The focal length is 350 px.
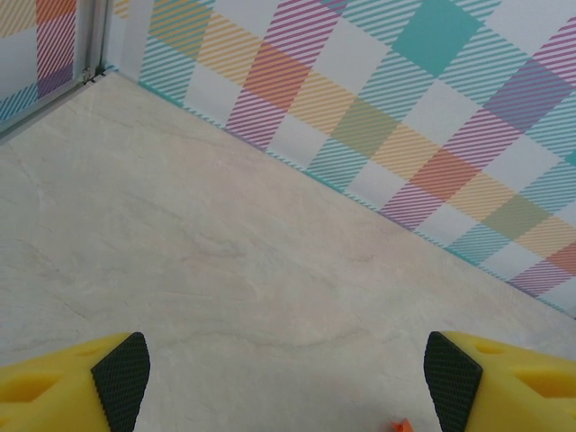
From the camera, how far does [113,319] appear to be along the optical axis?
35.9cm

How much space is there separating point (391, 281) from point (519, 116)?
0.33 m

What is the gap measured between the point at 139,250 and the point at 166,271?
0.134ft

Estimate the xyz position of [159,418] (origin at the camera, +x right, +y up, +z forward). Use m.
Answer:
(-0.114, -0.186, 0.323)

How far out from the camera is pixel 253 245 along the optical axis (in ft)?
1.66

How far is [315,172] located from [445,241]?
1.049 feet

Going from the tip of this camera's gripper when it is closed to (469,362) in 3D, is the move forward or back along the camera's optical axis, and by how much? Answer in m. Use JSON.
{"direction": "back", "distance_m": 0.020}

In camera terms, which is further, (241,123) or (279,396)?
(241,123)

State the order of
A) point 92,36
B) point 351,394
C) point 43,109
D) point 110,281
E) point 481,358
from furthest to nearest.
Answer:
1. point 92,36
2. point 43,109
3. point 351,394
4. point 110,281
5. point 481,358

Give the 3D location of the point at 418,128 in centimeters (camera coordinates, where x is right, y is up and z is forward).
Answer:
(23.1, 15.1, 59.8)

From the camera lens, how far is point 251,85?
601mm

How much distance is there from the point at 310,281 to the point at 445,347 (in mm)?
433

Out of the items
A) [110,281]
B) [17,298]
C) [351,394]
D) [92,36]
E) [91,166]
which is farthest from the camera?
[92,36]

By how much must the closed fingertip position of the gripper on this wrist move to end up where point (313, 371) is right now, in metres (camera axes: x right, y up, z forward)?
(0.036, -0.150, 0.331)

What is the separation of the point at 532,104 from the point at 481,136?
0.08 metres

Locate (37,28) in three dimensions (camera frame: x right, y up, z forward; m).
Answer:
(-0.333, 0.256, 0.475)

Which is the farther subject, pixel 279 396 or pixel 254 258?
pixel 254 258

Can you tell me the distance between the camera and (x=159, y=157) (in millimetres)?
531

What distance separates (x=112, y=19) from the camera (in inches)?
22.45

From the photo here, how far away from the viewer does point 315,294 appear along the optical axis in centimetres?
49.9

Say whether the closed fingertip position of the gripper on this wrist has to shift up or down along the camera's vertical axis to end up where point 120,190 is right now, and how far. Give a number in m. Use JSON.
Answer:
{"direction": "up", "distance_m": 0.070}

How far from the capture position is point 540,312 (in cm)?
74.7

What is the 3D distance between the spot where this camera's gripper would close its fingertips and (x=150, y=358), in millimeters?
310

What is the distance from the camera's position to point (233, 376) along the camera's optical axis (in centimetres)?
37.7

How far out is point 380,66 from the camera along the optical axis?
0.55 m

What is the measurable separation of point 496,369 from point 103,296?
38.2 cm

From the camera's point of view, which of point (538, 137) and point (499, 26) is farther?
point (538, 137)
